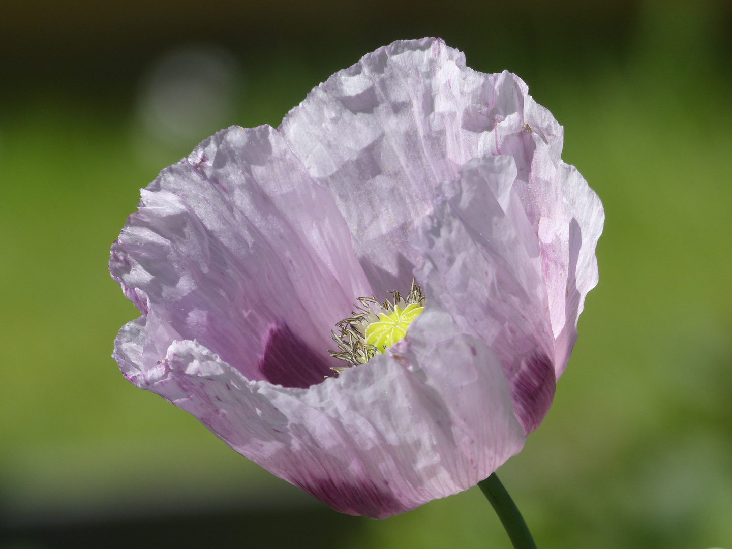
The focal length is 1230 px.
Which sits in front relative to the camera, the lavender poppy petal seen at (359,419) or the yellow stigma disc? The lavender poppy petal is in front.
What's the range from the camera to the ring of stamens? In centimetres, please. Depth: 23.7 centimetres.
